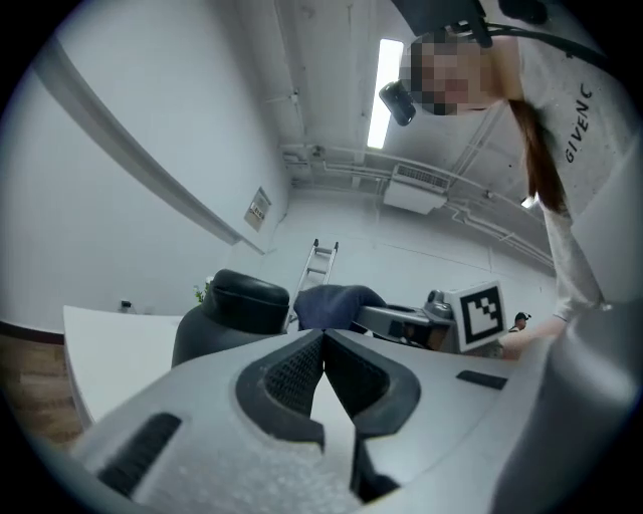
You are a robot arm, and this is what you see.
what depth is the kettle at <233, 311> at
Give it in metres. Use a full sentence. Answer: Looking through the camera, the kettle at <233, 311> is about 0.121 metres away.
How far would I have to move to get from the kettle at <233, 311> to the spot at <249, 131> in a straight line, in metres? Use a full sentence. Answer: A straight line from the kettle at <233, 311> to the spot at <249, 131> would be 2.230 metres long.
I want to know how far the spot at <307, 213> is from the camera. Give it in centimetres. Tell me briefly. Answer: The spot at <307, 213> sits 289.2 centimetres from the camera.
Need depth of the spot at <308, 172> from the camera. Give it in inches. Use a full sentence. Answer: From where the picture was taken, the spot at <308, 172> is about 106.4 inches away.
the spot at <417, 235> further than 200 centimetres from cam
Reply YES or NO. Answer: YES
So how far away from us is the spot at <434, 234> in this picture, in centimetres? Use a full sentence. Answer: Along the camera's viewing axis, the spot at <434, 234> is 261.1 centimetres out.
